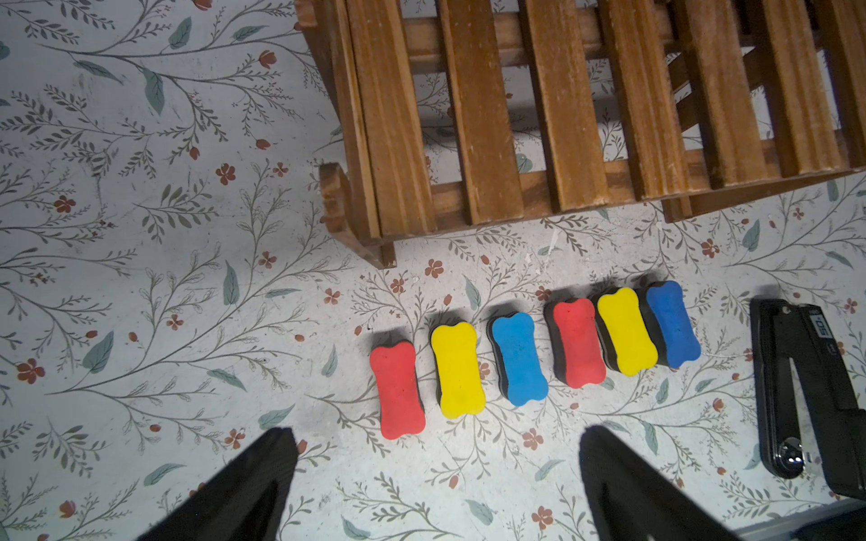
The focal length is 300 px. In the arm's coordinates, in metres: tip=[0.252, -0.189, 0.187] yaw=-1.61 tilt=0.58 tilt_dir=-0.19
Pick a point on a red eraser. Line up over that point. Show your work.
Red eraser: at (392, 361)
Spot straight below the gripper: (413, 358)
Gap right in the image: about -0.017 m
Gap up in the image: about -0.002 m
Image right, in the arm's axes = (cos(yaw), sin(yaw)) = (cos(-1.61), sin(-1.61)) = (-0.039, -0.999)
Image up, in the arm's axes = (-sin(yaw), cos(yaw)) = (0.999, -0.039)
Move = gap right * image right + gap up * image up = -0.017 * (-0.039, -0.999) + (-0.002) * (0.999, -0.039) = (-0.001, 0.017) m
Goal = tip + move = (0.252, -0.189) + (-0.001, 0.017) = (0.251, -0.172) m
Length of the move = sqrt((-0.001)^2 + 0.017^2) = 0.017 m
Lined up to begin with (within 0.02 m)? 0.017 < 0.02, so yes
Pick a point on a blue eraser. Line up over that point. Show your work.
Blue eraser: at (521, 378)
Spot straight below the gripper: (413, 358)
Gap right in the image: about 0.091 m
Gap up in the image: about -0.016 m
Image right, in the arm's axes = (cos(yaw), sin(yaw)) = (cos(-1.61), sin(-1.61)) = (-0.039, -0.999)
Image up, in the arm's axes = (-sin(yaw), cos(yaw)) = (0.999, -0.039)
Move = gap right * image right + gap up * image up = 0.091 * (-0.039, -0.999) + (-0.016) * (0.999, -0.039) = (-0.020, -0.090) m
Goal = tip + move = (0.252, -0.189) + (-0.020, -0.090) = (0.232, -0.279) m
Length of the move = sqrt((-0.020)^2 + (-0.090)^2) = 0.092 m
Lined up to begin with (within 0.02 m)? 0.092 >= 0.02, so no
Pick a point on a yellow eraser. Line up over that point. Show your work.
Yellow eraser: at (461, 397)
Spot straight below the gripper: (413, 358)
Gap right in the image: about 0.039 m
Gap up in the image: about -0.029 m
Image right, in the arm's axes = (cos(yaw), sin(yaw)) = (cos(-1.61), sin(-1.61)) = (-0.039, -0.999)
Image up, in the arm's axes = (-sin(yaw), cos(yaw)) = (0.999, -0.039)
Move = gap right * image right + gap up * image up = 0.039 * (-0.039, -0.999) + (-0.029) * (0.999, -0.039) = (-0.030, -0.038) m
Goal = tip + move = (0.252, -0.189) + (-0.030, -0.038) = (0.222, -0.227) m
Length of the move = sqrt((-0.030)^2 + (-0.038)^2) = 0.048 m
Lined up to begin with (within 0.02 m)? 0.048 >= 0.02, so no
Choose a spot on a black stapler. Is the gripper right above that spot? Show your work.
Black stapler: at (792, 335)
Spot straight below the gripper: (413, 358)
Gap right in the image: about 0.345 m
Gap up in the image: about 0.015 m
Image right, in the arm's axes = (cos(yaw), sin(yaw)) = (cos(-1.61), sin(-1.61)) = (-0.039, -0.999)
Image up, in the arm's axes = (-sin(yaw), cos(yaw)) = (0.999, -0.039)
Move = gap right * image right + gap up * image up = 0.345 * (-0.039, -0.999) + 0.015 * (0.999, -0.039) = (0.002, -0.345) m
Goal = tip + move = (0.252, -0.189) + (0.002, -0.345) = (0.254, -0.534) m
Length of the move = sqrt(0.002^2 + (-0.345)^2) = 0.345 m
Lined up (within 0.02 m)? 0.345 >= 0.02, so no
